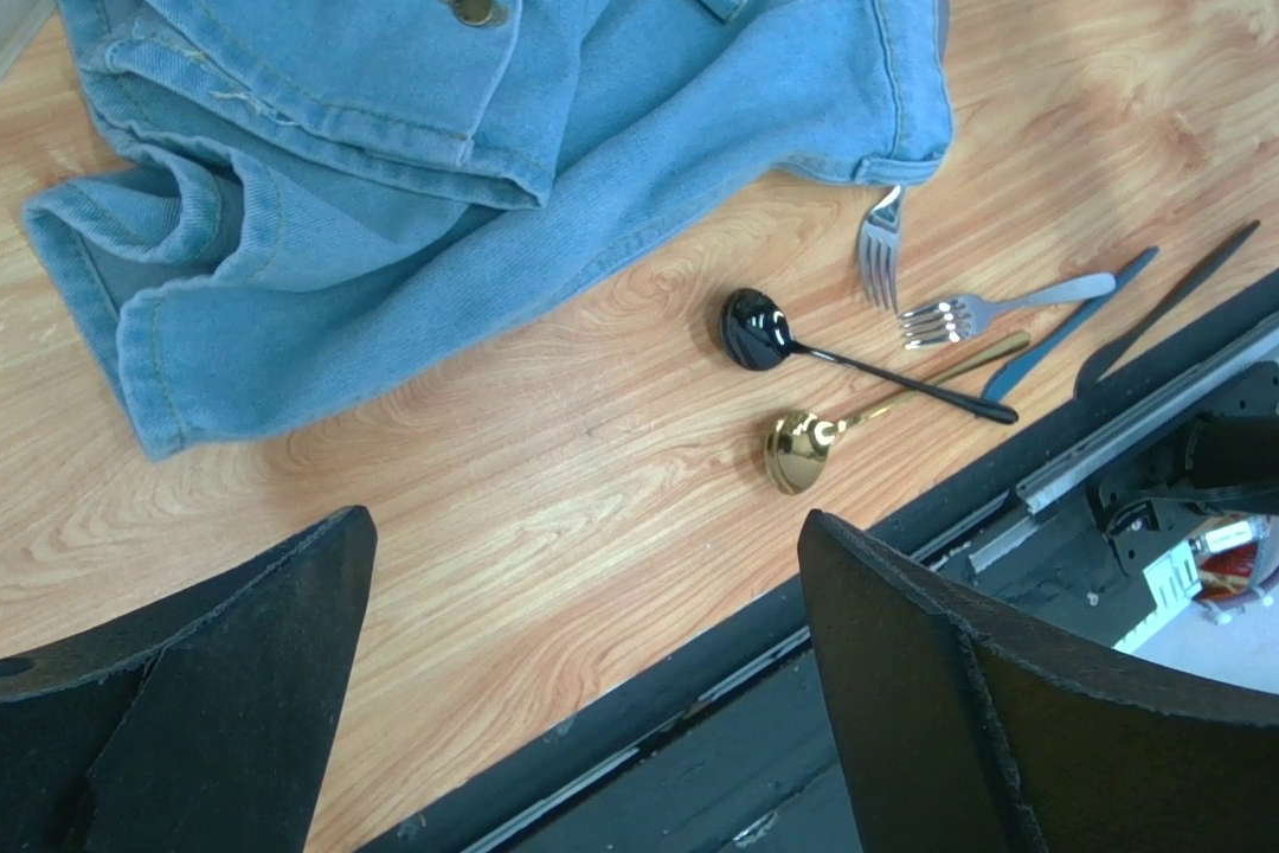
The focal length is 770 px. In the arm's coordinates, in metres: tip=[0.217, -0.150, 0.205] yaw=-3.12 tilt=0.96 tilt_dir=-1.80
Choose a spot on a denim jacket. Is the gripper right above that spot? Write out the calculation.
Denim jacket: at (444, 160)
Spot straight below the gripper: (432, 492)
Gap right in the picture ≈ -0.006 m
Gap up in the picture ≈ 0.127 m
Picture right, in the arm's axes = (cos(yaw), sin(yaw)) = (cos(-3.12), sin(-3.12)) = (-1.000, -0.022)
Picture up, in the arm's axes = (-sin(yaw), cos(yaw)) = (0.022, -1.000)
Move = gap right · picture right + gap up · picture up = -0.006 · (-1.000, -0.022) + 0.127 · (0.022, -1.000) = (0.009, -0.127) m
Goal = tip + move = (0.217, -0.150) + (0.009, -0.127) = (0.226, -0.277) m
Length of the move = √(0.009² + (-0.127)²) = 0.127 m
Lined up (within 0.02 m)? 0.127 ≥ 0.02, so no
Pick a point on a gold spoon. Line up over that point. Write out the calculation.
Gold spoon: at (801, 448)
Spot straight below the gripper: (432, 492)
Gap right in the picture ≈ 0.176 m
Gap up in the picture ≈ 0.022 m
Picture right, in the arm's axes = (cos(yaw), sin(yaw)) = (cos(-3.12), sin(-3.12)) = (-1.000, -0.022)
Picture up, in the arm's axes = (-sin(yaw), cos(yaw)) = (0.022, -1.000)
Move = gap right · picture right + gap up · picture up = 0.176 · (-1.000, -0.022) + 0.022 · (0.022, -1.000) = (-0.176, -0.026) m
Goal = tip + move = (0.217, -0.150) + (-0.176, -0.026) = (0.041, -0.176) m
Length of the move = √((-0.176)² + (-0.026)²) = 0.178 m
Lined up already (within 0.02 m)? 0.178 ≥ 0.02, so no
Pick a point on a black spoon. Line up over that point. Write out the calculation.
Black spoon: at (854, 361)
Spot straight below the gripper: (432, 492)
Gap right in the picture ≈ 0.221 m
Gap up in the picture ≈ 0.070 m
Picture right, in the arm's axes = (cos(yaw), sin(yaw)) = (cos(-3.12), sin(-3.12)) = (-1.000, -0.022)
Picture up, in the arm's axes = (-sin(yaw), cos(yaw)) = (0.022, -1.000)
Move = gap right · picture right + gap up · picture up = 0.221 · (-1.000, -0.022) + 0.070 · (0.022, -1.000) = (-0.219, -0.075) m
Goal = tip + move = (0.217, -0.150) + (-0.219, -0.075) = (-0.002, -0.225) m
Length of the move = √((-0.219)² + (-0.075)²) = 0.231 m
Lined up already (within 0.02 m)? 0.231 ≥ 0.02, so no
